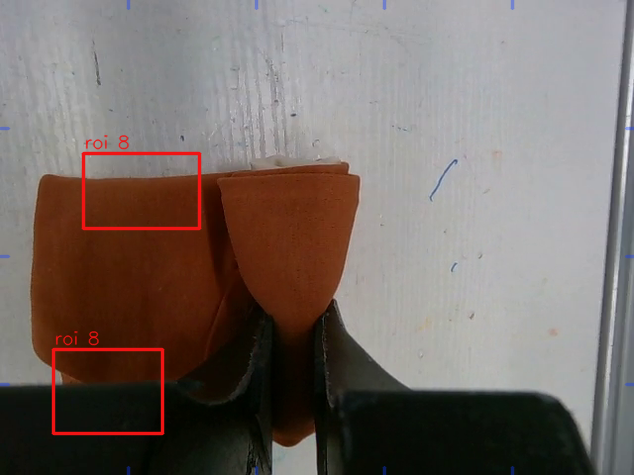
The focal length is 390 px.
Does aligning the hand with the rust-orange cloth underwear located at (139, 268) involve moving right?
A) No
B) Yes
A

